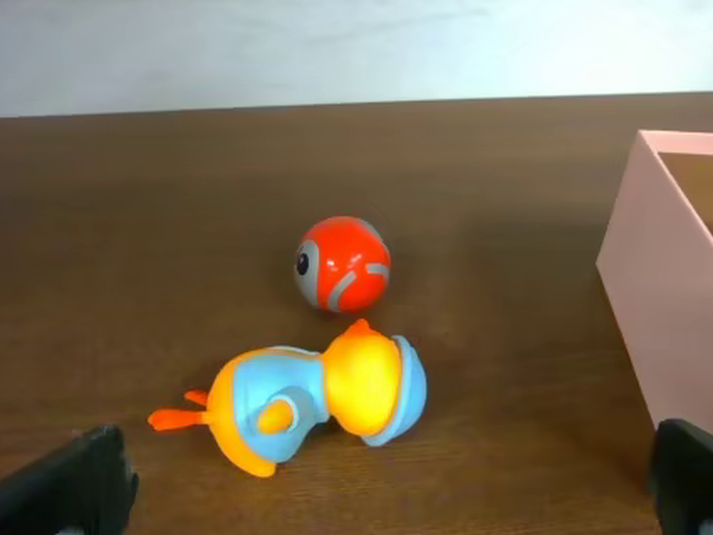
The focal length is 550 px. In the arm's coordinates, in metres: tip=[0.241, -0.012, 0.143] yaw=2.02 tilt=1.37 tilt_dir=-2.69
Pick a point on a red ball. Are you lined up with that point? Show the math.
Red ball: pixel (344, 257)
Where the gripper would land if it went straight down: below the picture
Gap right in the picture ≈ -0.028 m
Gap up in the picture ≈ 0.191 m
Picture right, in the arm's axes = (cos(yaw), sin(yaw)) = (cos(2.02), sin(2.02)) = (-0.434, 0.901)
Picture up, in the arm's axes = (-sin(yaw), cos(yaw)) = (-0.901, -0.434)
Move = gap right × picture right + gap up × picture up = -0.028 × (-0.434, 0.901) + 0.191 × (-0.901, -0.434) = (-0.160, -0.108) m
New position = tip + move = (0.241, -0.012) + (-0.160, -0.108) = (0.081, -0.120) m
Distance to move = √((-0.160)² + (-0.108)²) = 0.193 m
Lined up (within 0.02 m)? 0.193 ≥ 0.02, so no
